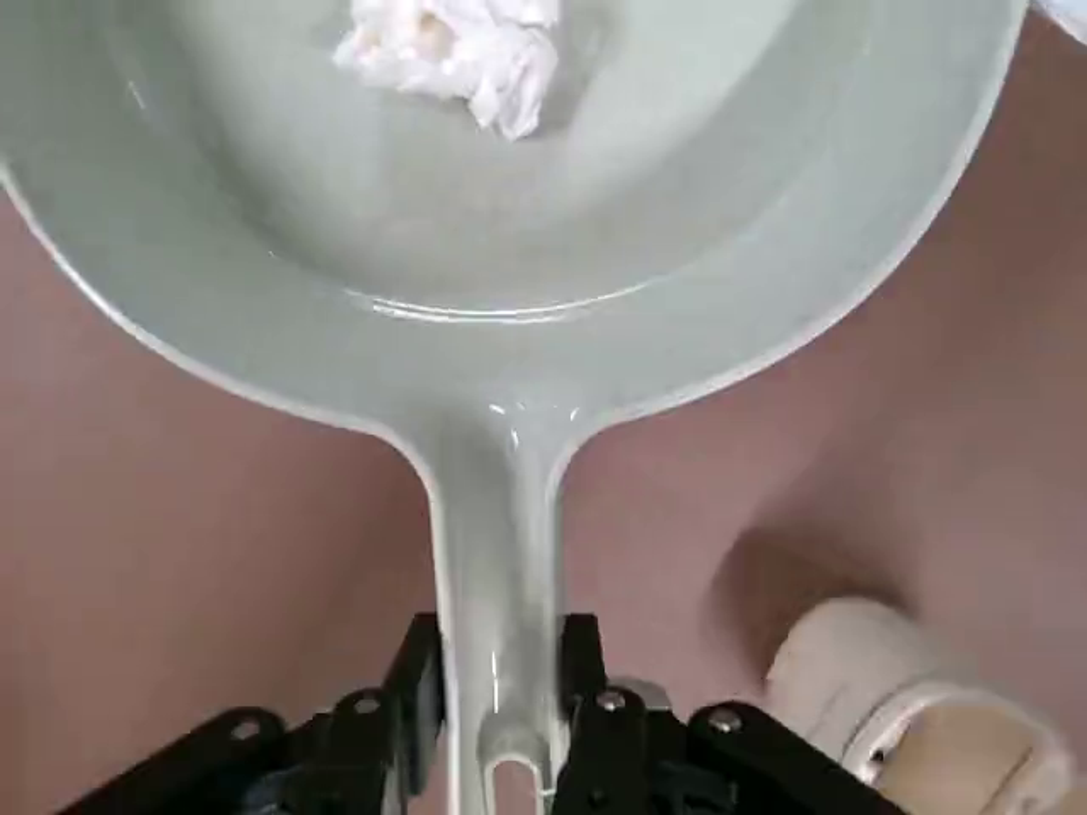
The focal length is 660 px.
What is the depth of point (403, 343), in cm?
17.7
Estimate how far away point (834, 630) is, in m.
0.460
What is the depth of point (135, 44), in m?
0.170
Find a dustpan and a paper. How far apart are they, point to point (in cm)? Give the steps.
Dustpan: pixel (508, 223), depth: about 18.7 cm
Paper: pixel (450, 50), depth: about 17.8 cm
Gap in the image plane: about 4.7 cm
Depth gap = 18.7 - 17.8 = 0.9 cm
Distance = sqrt(gap in the image plane^2 + depth gap^2) = sqrt(4.7^2 + 0.9^2) = 4.8 cm
